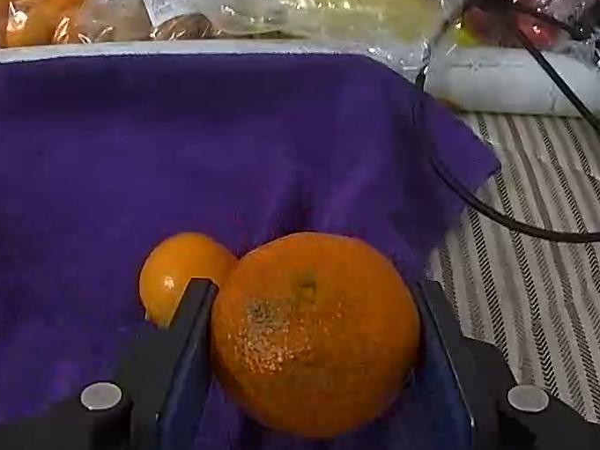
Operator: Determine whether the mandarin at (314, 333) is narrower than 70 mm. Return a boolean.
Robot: True
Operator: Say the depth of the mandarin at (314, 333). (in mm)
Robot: 91 mm.
